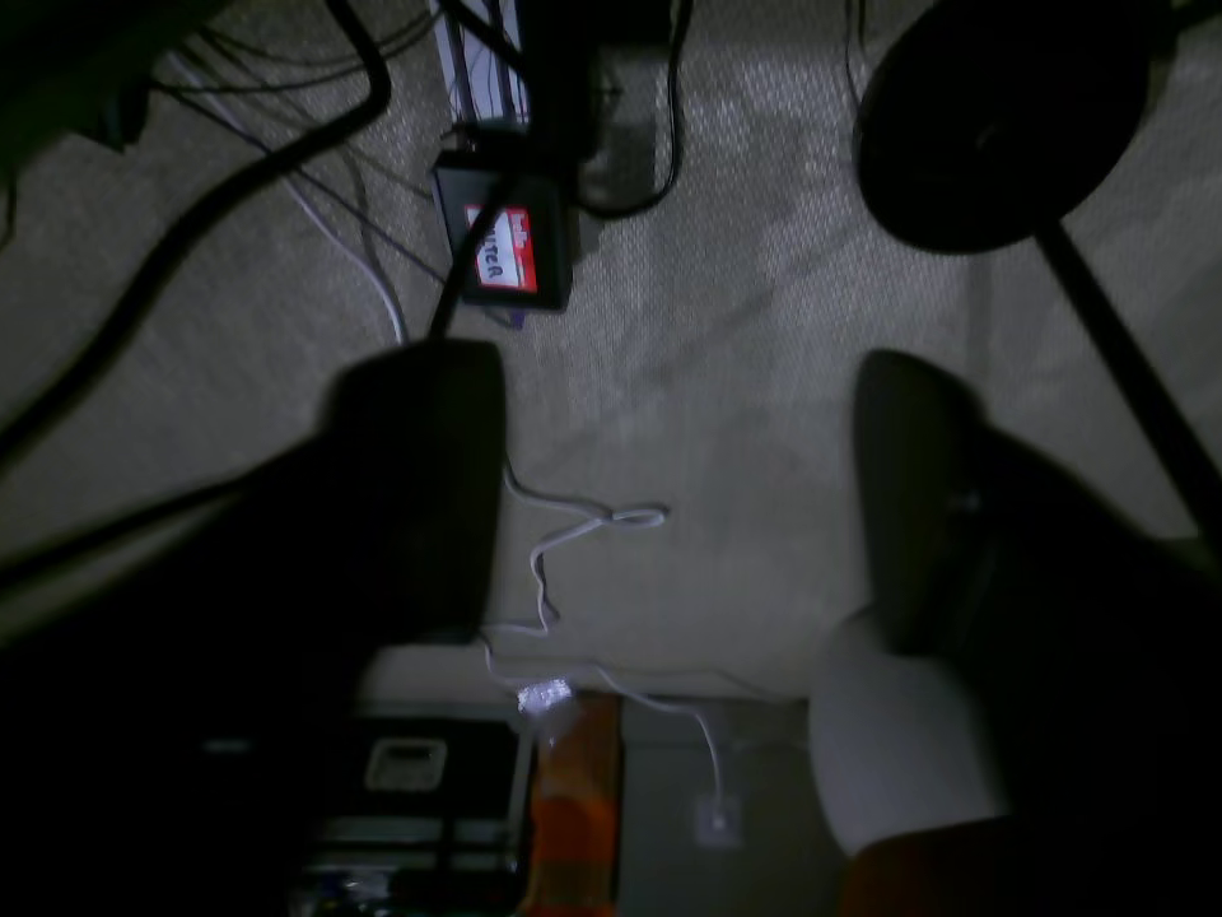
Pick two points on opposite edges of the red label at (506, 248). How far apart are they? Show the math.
Physical span ≈ 7.1 cm
Opposite edges: (506, 208), (506, 288)
Span in pixels = 288 − 208 = 80 px
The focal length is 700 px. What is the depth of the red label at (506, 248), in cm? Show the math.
Depth = focal length × physical span ÷ span in pixels = 700 × 7.1 ÷ 80 = 62.1 cm
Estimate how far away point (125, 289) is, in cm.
72.6
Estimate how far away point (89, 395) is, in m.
0.832
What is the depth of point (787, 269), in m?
0.695
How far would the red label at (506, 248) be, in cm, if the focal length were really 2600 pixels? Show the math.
Depth = focal length × physical span ÷ span in pixels = 2600 × 7.1 ÷ 80 = 230.8 cm
